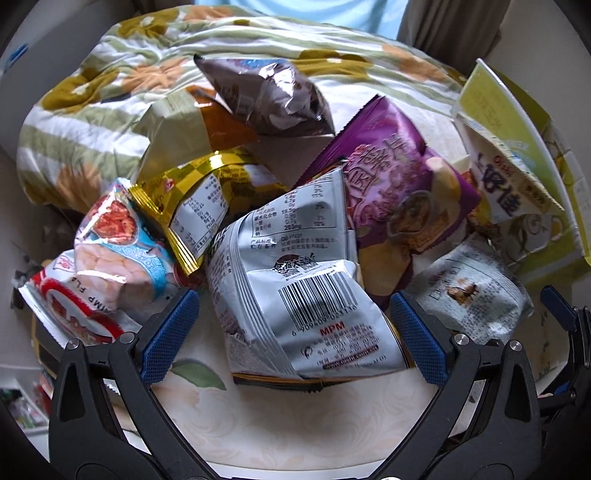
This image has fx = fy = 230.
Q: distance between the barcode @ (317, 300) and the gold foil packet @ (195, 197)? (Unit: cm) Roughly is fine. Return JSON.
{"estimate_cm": 9}
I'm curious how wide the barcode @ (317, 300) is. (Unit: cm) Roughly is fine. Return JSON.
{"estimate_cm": 3}
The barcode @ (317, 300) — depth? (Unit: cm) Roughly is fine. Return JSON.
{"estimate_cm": 9}
